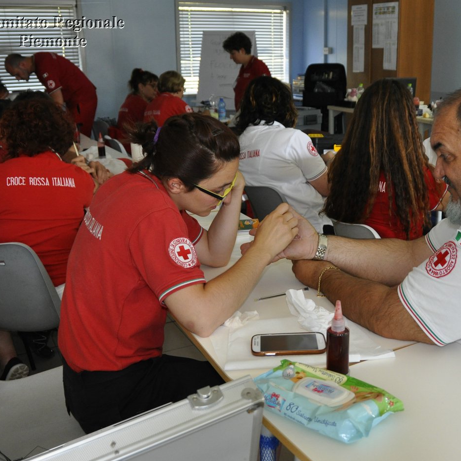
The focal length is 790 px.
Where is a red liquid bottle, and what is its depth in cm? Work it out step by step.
Location: (338, 343)
Endpoints: (337, 301), (338, 372)
Apparent span = sqrt((338 - 337)^2 + (372 - 301)^2) = 71 px
Physical span ≈ 12.9 cm
Depth = focal length * physical span / apparent span = 790 * 12.9 / 71 = 143.5 cm
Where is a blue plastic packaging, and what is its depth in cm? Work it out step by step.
Location: (318, 413)
Endpoints: (254, 381), (401, 409)
Apparent span = sqrt((401 - 254)^2 + (409 - 381)^2) = 150 px
Physical span ≈ 24.6 cm
Depth = focal length * physical span / apparent span = 790 * 24.6 / 150 = 129.6 cm
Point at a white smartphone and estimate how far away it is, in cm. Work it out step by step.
Location: (287, 343)
Endpoints: (252, 345), (324, 342)
Apparent span = sqrt((324 - 252)^2 + (345 - 342)^2) = 72 px
Physical span ≈ 14.0 cm
Depth = focal length * physical span / apparent span = 790 * 14.0 / 72 = 153.6 cm
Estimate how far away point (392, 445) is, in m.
1.253
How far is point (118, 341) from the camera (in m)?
1.610
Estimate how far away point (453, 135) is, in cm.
156.0
